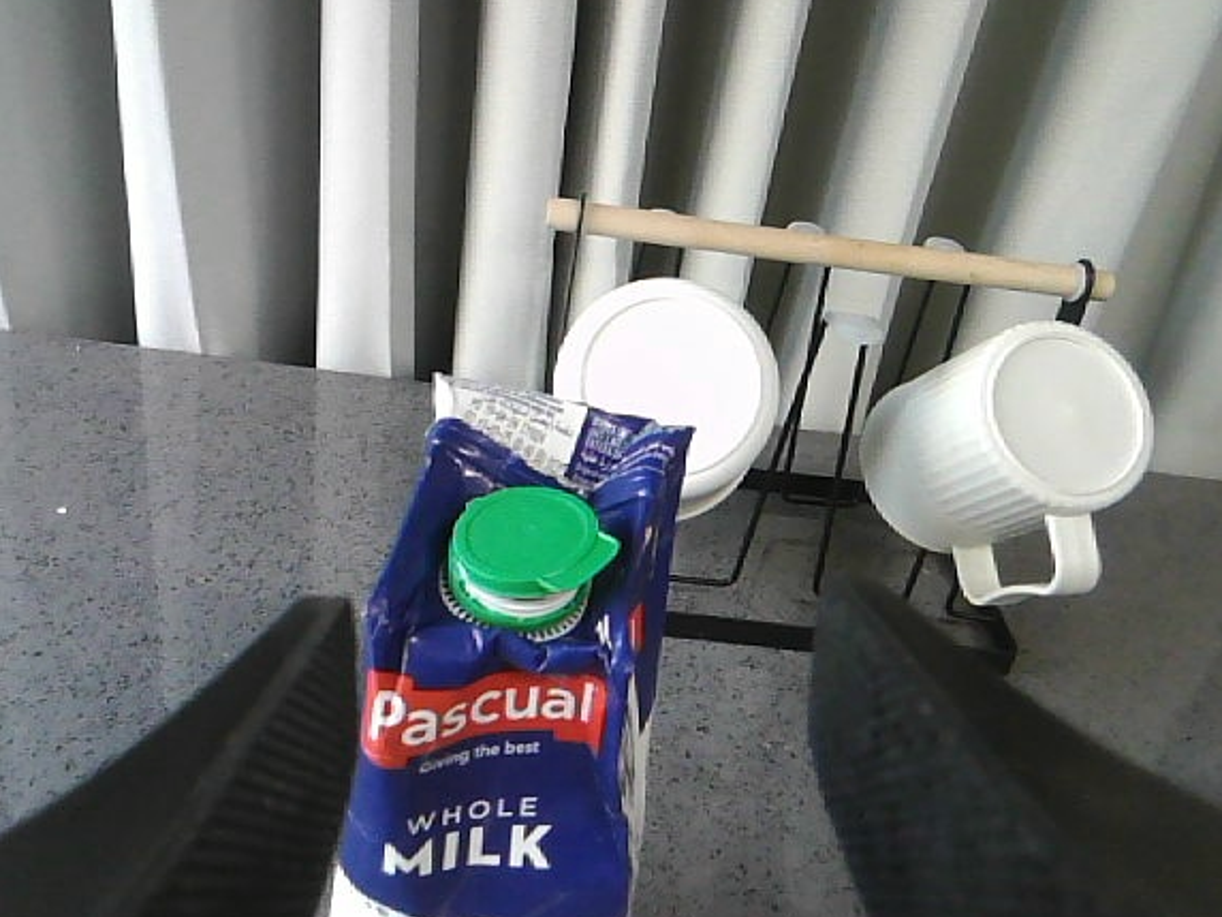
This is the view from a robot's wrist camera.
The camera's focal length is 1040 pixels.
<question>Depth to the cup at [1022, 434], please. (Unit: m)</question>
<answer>Somewhere near 0.392 m.</answer>
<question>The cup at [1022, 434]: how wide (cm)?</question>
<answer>About 11.1 cm.</answer>
